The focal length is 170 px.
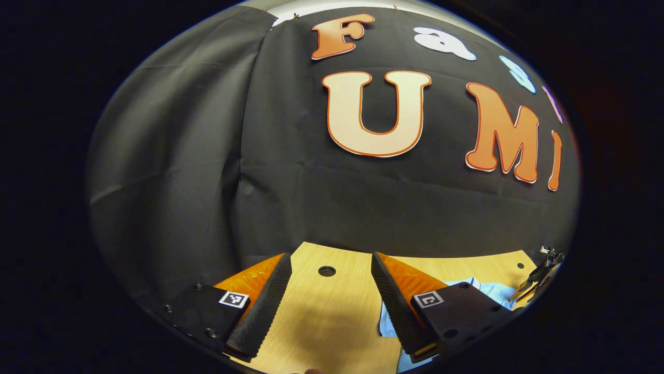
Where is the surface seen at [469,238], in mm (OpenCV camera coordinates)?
(479, 187, 408)

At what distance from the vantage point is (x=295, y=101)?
50.7cm

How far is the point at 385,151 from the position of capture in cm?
44.6

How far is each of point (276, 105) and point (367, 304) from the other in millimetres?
735

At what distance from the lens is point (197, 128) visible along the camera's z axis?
1.107 ft

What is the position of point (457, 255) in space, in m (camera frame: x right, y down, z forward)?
(0.473, 0.276, 0.450)

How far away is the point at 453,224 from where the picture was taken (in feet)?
1.382

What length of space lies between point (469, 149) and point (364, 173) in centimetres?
33.9

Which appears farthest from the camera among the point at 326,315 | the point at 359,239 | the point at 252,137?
the point at 359,239

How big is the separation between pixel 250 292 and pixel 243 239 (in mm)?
545

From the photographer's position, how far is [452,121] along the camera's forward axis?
0.342 meters

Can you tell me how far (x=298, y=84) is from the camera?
489 millimetres

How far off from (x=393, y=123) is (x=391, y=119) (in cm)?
1.5

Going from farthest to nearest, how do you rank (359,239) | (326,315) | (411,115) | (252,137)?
(359,239) → (252,137) → (411,115) → (326,315)

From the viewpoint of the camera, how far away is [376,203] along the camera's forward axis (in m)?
0.504

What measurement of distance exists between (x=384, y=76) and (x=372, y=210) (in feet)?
1.623

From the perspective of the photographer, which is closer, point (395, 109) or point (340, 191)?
point (395, 109)

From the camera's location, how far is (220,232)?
17.07 inches

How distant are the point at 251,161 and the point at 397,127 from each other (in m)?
0.466

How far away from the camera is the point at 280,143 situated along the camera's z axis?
52.5 cm

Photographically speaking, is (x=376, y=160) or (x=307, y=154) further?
(x=307, y=154)

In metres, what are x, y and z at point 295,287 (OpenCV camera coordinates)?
(-0.105, 0.317, 0.398)
